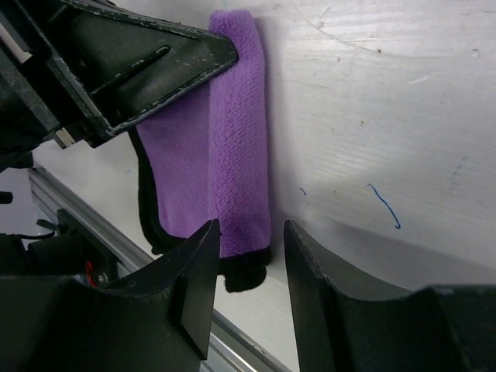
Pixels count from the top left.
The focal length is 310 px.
What direction, left or right, puts the gripper in line with the purple towel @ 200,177?
left

Project the fingertip-to-purple towel vector onto the approach axis: how long is it (inches)?
2.2

my fingertips and the black edging @ 243,270, less than 3 inches apart? True or false?
True

